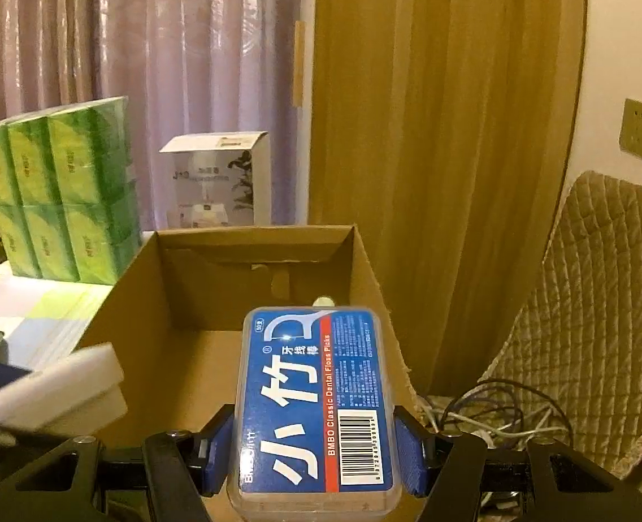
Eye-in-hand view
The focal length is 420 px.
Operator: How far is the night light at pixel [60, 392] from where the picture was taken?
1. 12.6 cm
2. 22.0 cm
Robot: 1.
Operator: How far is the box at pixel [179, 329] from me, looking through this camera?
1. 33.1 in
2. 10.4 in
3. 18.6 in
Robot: 3.
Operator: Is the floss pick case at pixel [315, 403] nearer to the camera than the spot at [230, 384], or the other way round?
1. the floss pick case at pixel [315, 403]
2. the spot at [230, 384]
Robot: 1.
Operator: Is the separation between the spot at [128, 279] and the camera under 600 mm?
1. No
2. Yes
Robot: 2.
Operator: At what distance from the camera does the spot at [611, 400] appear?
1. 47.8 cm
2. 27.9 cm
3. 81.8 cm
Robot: 1.
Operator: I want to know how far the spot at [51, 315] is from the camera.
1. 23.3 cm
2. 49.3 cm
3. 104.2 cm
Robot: 2.
